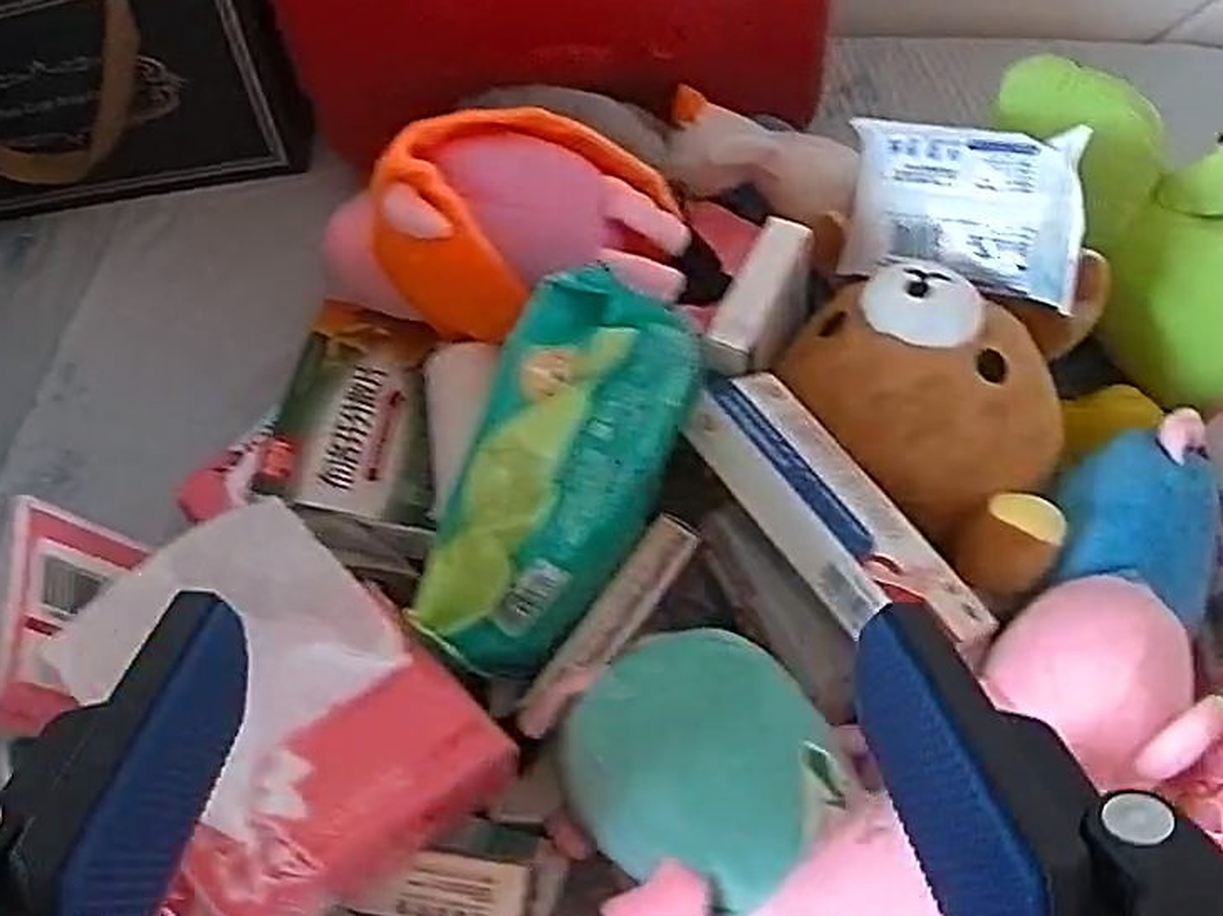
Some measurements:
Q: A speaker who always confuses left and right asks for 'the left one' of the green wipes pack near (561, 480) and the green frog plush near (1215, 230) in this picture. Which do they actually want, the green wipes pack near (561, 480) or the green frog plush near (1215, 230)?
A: The green frog plush.
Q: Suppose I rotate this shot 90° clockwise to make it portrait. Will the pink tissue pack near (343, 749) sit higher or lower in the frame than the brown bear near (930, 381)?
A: Higher.
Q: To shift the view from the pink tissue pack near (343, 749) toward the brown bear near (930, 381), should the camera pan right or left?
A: Right.
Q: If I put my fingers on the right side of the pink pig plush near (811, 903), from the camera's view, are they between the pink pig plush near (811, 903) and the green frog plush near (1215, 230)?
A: Yes.
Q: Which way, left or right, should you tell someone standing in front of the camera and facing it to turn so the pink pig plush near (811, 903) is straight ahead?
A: Left.
